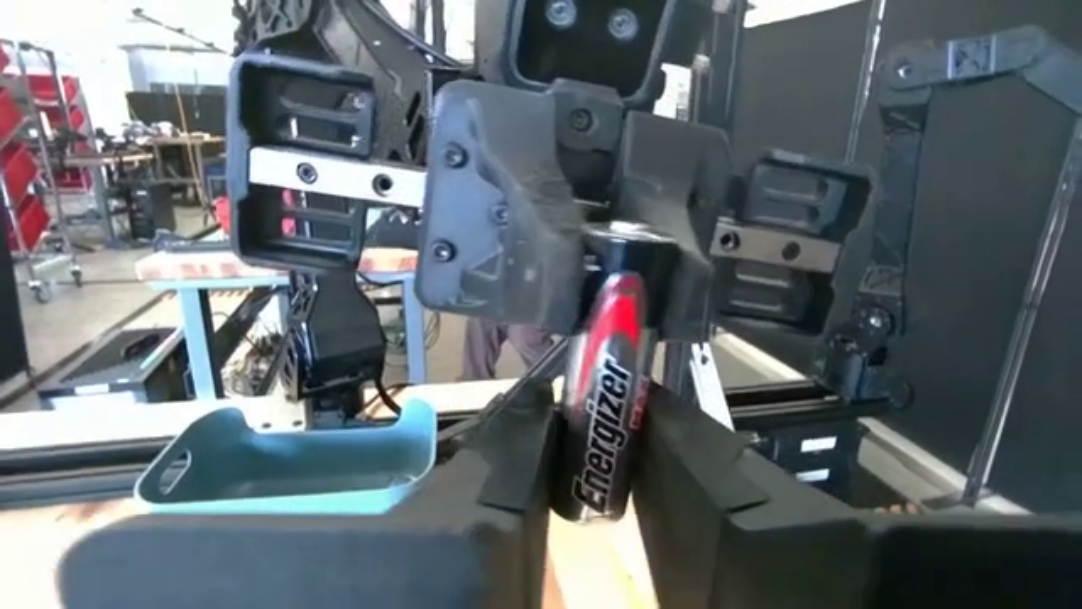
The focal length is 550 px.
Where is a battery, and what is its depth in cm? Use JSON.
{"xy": [611, 354], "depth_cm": 8.5}
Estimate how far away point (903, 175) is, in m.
0.58
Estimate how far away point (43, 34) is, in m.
4.46
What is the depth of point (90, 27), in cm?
468.1
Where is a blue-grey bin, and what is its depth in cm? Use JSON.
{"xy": [344, 471], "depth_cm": 49.8}
